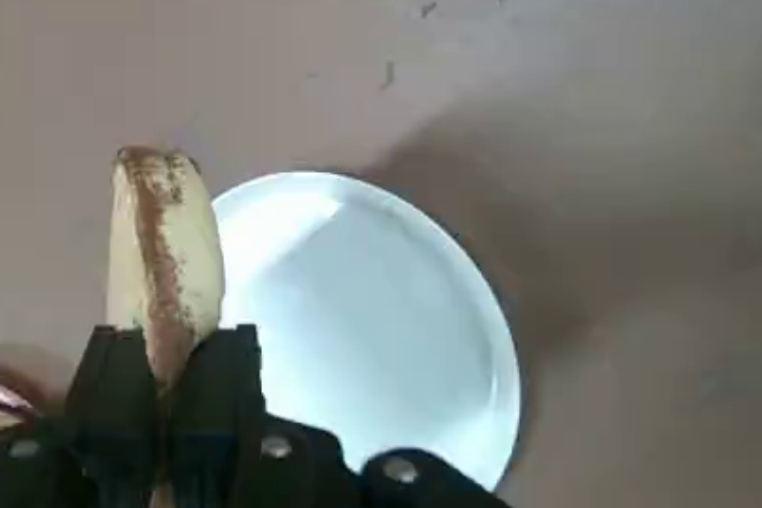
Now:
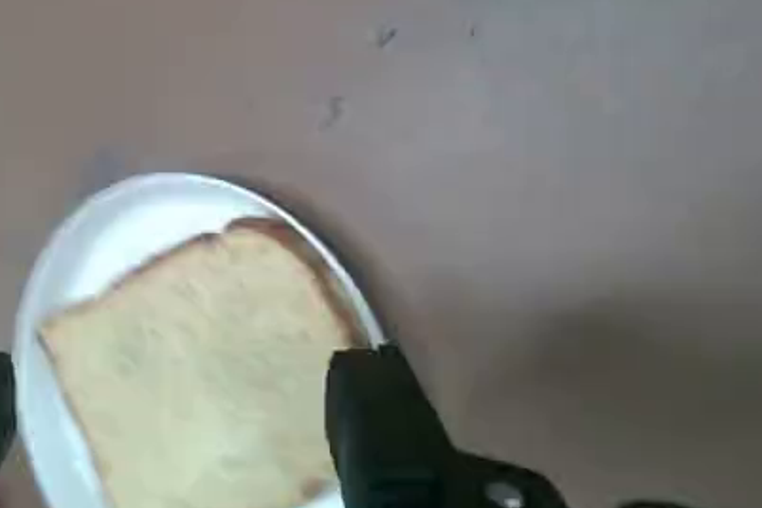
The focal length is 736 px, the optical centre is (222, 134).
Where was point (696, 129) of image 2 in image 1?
[689, 61]
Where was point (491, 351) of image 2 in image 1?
[540, 256]
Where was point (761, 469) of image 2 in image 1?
[759, 315]
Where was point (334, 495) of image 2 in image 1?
[423, 388]
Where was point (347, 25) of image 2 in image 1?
[390, 2]
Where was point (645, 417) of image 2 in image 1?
[668, 290]
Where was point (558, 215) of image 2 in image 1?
[584, 140]
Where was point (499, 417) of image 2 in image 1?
[552, 307]
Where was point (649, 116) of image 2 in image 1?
[651, 54]
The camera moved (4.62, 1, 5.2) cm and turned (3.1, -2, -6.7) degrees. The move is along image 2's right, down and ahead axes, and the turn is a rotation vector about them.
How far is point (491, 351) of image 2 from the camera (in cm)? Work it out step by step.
Same point in image 1: (540, 256)
Lens distortion: small
Corrected for the turn = (540, 256) rotated by (-3.1, 2, 6.7) degrees = (556, 339)
Shift in x = 556 - 491 = 65 px
Pixels from centre = 556 - 222 = 334 px
Depth = (focal length · move right - pixels from centre · move ahead) / shift = (736 · 4.62 - 334 · 5.2) / 65 = (3400.32 - 1736.8) / 65 = 1663.52 / 65 = 25.6 cm
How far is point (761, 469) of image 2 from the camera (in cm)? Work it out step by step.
Same point in image 1: (759, 315)
Lens distortion: too large to triangulate
Depth by eye ≈ 21.2 cm
